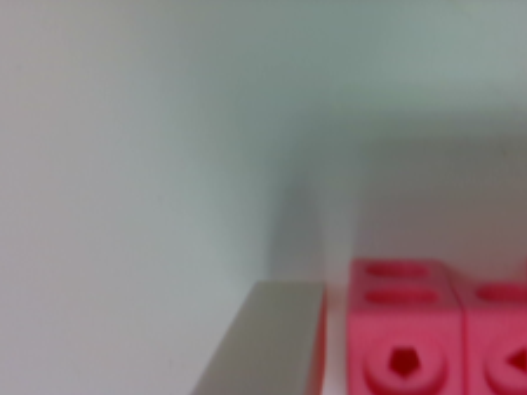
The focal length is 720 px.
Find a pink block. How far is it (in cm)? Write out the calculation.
Pixel: (405, 311)
Edges: (349, 329), (459, 329)
Size in the image = 459 − 349 = 110 px
Actual size ≈ 1.8 cm
Depth = focal length × actual size ÷ size in the image = 720 × 1.8 ÷ 110 = 11.8 cm
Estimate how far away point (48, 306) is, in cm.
15.6
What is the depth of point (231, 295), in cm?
15.6
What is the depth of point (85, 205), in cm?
15.5
